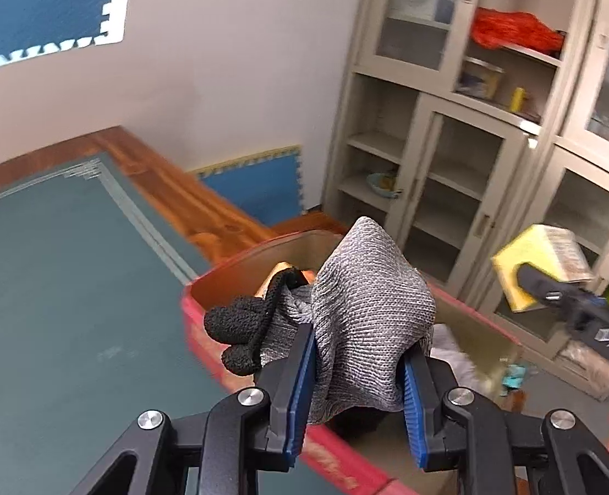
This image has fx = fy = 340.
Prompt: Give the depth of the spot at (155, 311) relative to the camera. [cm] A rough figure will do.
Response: 30 cm

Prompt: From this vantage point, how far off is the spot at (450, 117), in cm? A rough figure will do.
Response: 118 cm

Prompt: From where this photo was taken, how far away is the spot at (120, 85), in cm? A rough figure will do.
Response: 70 cm

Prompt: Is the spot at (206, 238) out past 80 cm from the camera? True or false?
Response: false

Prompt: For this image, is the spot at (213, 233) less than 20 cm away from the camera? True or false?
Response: false

